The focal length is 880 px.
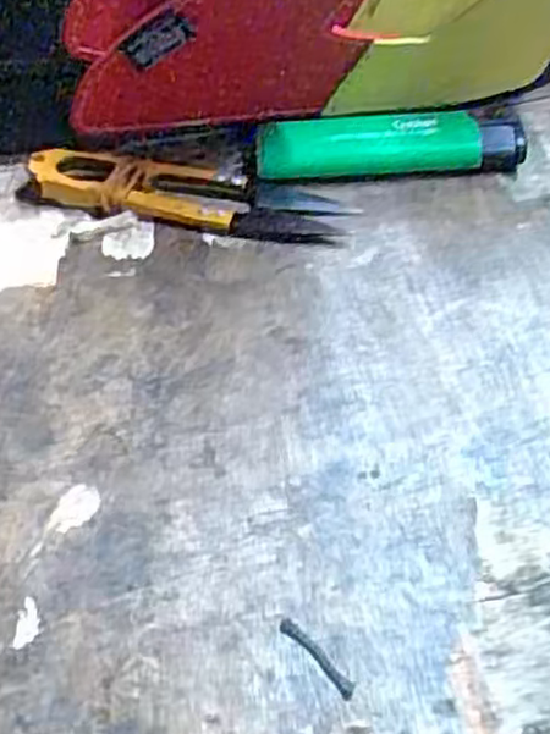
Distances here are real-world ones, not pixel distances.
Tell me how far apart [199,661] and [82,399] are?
77 mm

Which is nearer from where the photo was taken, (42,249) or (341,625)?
(341,625)

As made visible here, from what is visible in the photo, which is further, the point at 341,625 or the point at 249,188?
the point at 249,188

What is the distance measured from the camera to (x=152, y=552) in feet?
0.646

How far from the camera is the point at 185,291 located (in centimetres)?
24.9

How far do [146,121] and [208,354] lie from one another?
9.4cm

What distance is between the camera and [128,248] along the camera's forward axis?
0.261 m

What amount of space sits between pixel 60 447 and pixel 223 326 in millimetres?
55

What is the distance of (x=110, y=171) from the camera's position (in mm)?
273

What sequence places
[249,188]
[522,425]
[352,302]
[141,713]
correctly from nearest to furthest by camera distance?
[141,713]
[522,425]
[352,302]
[249,188]

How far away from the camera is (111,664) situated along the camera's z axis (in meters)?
0.180

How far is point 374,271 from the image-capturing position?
0.250 meters

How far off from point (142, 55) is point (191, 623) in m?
0.166

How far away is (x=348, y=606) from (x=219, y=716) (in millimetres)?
35

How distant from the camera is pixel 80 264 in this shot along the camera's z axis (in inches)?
10.21

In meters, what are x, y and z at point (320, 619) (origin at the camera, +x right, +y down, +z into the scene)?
(0.009, 0.053, 0.185)

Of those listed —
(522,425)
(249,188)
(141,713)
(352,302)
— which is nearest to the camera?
(141,713)

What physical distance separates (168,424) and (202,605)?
49mm

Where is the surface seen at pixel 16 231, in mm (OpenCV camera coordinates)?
(-80, -42, 271)

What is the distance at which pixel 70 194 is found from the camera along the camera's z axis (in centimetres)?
27.2

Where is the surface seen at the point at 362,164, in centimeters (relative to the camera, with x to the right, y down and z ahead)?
(2.7, -6.2, 27.4)

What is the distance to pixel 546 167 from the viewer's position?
0.274 m

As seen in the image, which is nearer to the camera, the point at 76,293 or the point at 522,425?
the point at 522,425
